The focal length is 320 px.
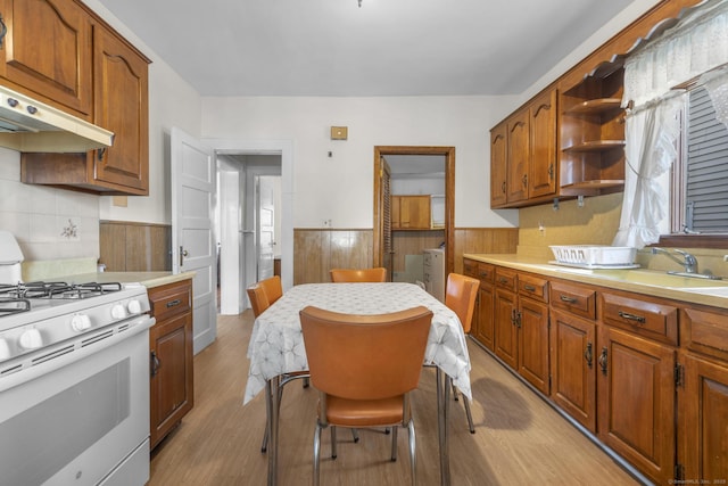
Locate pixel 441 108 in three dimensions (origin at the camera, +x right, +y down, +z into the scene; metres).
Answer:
(0.88, -1.52, 3.64)

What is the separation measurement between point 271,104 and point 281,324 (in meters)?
3.11

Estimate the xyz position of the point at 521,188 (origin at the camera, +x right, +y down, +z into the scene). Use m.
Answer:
(1.47, -0.51, 2.99)

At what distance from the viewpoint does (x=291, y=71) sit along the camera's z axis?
3.07m

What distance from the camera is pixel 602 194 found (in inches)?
97.0

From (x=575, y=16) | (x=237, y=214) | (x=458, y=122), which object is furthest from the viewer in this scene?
(x=237, y=214)

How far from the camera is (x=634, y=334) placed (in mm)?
1460

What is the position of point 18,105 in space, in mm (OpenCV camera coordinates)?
(-1185, -473, 1105)

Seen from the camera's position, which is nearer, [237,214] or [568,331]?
[568,331]

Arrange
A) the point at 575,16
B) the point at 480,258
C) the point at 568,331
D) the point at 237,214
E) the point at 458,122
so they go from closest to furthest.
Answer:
1. the point at 568,331
2. the point at 575,16
3. the point at 480,258
4. the point at 458,122
5. the point at 237,214

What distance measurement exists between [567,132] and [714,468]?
211cm

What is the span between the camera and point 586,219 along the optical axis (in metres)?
2.62

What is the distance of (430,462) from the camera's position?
160cm

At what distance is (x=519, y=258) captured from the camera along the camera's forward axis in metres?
3.00

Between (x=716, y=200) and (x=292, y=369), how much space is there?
7.71ft

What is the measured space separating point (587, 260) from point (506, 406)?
1086mm

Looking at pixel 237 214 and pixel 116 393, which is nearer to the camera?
pixel 116 393

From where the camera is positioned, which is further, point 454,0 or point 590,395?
point 454,0

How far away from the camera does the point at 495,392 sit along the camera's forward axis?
2328 mm

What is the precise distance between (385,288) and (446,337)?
77 cm

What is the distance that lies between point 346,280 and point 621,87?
2414mm

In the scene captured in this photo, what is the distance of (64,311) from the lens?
1036 mm

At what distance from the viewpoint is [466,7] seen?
219 cm
